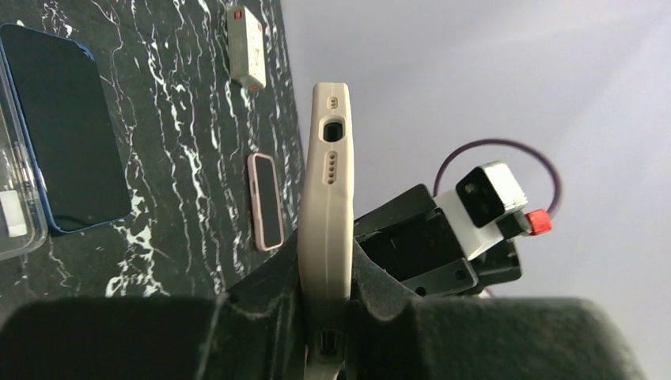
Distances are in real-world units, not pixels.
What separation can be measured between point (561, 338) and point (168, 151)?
0.39m

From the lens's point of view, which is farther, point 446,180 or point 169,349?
point 446,180

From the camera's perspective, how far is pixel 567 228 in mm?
693

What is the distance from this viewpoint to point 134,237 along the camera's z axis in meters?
0.31

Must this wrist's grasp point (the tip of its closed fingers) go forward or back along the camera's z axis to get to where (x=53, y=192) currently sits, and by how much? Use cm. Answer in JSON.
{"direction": "forward", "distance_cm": 8.8}

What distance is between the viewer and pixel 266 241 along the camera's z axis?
528 mm

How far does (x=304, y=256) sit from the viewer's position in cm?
8.2

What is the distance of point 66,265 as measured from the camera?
9.71 inches

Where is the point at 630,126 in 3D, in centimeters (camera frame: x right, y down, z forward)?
(57.2, -12.7, 64.2)

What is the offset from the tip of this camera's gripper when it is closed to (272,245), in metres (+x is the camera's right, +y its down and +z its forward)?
(-0.089, 0.066, 0.403)

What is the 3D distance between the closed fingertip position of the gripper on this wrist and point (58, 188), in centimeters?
21.3

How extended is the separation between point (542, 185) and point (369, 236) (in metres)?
0.59

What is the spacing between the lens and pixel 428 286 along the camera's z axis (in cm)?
25.6

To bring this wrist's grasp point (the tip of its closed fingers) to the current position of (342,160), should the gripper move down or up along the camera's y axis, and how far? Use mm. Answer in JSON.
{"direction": "up", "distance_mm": 27}

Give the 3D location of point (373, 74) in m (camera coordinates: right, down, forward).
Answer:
(0.099, -0.265, 0.764)

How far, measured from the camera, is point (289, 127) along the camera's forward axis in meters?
0.72

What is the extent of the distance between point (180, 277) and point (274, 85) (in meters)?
0.43

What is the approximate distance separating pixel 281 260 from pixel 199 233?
1.070 ft

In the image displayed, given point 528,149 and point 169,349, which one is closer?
point 169,349

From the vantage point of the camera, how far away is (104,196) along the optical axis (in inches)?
10.83

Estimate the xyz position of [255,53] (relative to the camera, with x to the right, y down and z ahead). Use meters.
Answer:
(-0.114, -0.215, 0.524)

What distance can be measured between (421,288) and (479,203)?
8.1 centimetres

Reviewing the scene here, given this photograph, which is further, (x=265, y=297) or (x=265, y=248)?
(x=265, y=248)

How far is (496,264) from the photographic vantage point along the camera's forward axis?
321 millimetres

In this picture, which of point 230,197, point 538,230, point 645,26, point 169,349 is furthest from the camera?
point 645,26

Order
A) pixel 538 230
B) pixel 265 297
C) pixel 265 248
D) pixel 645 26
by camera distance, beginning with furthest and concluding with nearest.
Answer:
1. pixel 645 26
2. pixel 265 248
3. pixel 538 230
4. pixel 265 297

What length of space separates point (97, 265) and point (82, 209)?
0.05 metres
